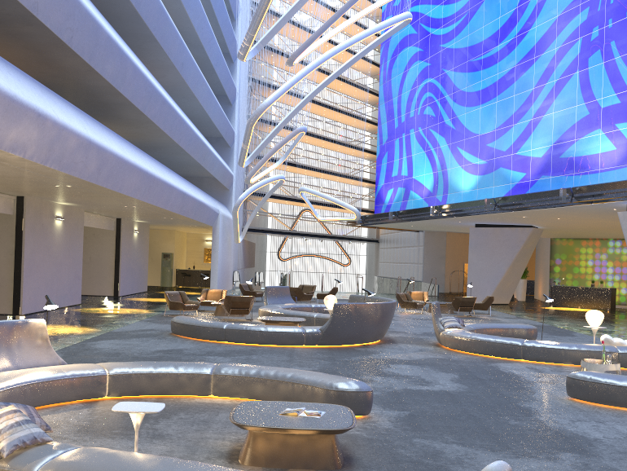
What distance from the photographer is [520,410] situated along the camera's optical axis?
378 inches

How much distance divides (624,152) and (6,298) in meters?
20.6

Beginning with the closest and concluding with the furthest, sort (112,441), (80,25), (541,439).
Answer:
1. (112,441)
2. (541,439)
3. (80,25)

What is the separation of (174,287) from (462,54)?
20.8 m

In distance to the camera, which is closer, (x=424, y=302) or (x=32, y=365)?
(x=32, y=365)

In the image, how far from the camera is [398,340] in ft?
58.4

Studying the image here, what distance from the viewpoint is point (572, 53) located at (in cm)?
2836

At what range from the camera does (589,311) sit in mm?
16696

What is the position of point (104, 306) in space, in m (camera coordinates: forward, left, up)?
(25.01, 7.35, -2.51)

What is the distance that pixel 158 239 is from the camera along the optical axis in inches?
1723

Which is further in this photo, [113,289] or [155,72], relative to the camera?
[113,289]

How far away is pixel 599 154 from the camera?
26.5m

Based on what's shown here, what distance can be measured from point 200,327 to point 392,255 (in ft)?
147

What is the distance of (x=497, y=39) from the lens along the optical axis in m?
33.5

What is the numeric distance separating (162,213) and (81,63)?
9658 mm

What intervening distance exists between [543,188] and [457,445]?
2370cm

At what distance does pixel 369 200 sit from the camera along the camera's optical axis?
6374 centimetres

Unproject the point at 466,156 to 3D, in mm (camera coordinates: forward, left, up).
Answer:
(35564, -7419, 3833)

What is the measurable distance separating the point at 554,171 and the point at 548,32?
5730 millimetres

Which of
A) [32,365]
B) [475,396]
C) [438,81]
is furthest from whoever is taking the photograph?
[438,81]

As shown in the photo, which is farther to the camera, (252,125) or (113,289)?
(113,289)

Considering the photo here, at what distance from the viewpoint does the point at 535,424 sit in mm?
8730

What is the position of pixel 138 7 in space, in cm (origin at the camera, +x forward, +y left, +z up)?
(1982, 482, 624)
